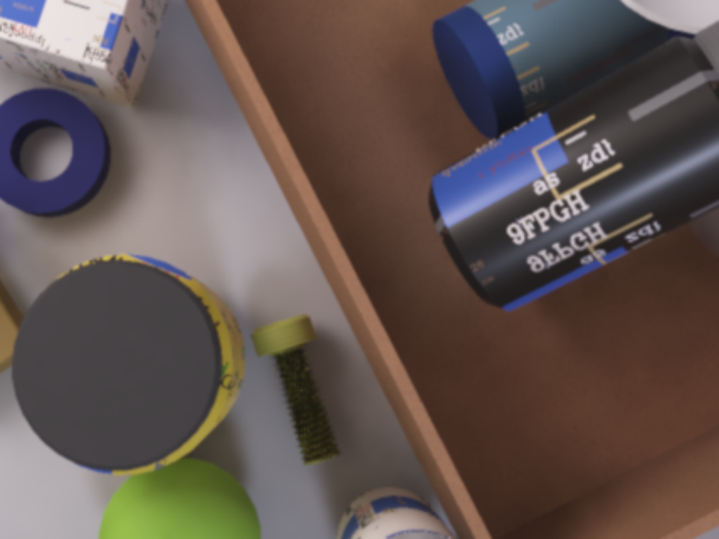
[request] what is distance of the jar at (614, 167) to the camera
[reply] The camera is 43.3 centimeters from the jar at (614, 167).
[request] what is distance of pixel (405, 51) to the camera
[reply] The camera is 55.3 centimeters from pixel (405, 51).
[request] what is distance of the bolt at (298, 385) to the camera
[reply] The camera is 51.9 centimeters from the bolt at (298, 385).
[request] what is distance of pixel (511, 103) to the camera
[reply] The camera is 49.8 centimeters from pixel (511, 103).
